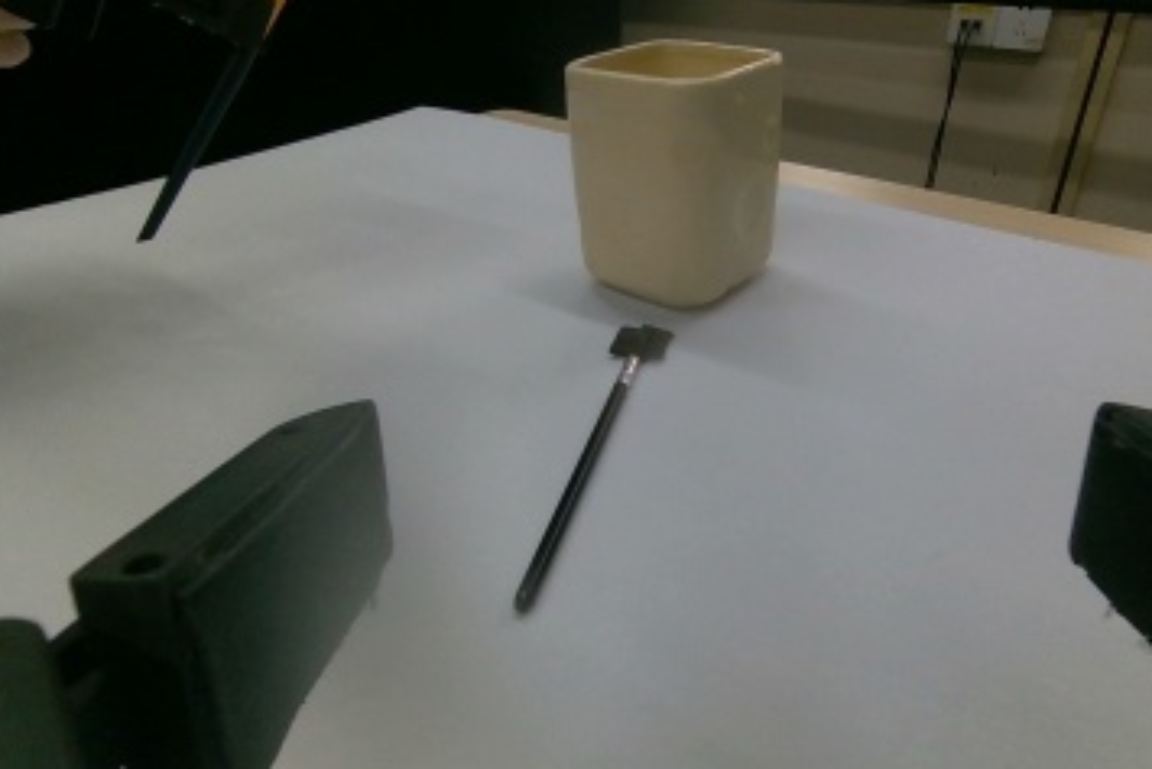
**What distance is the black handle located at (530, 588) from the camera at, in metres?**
0.211

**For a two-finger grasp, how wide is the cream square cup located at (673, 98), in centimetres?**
9.7

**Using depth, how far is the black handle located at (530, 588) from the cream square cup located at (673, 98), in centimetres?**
19.8

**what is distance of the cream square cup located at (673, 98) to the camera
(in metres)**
0.288

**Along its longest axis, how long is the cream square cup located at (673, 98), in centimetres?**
14.0

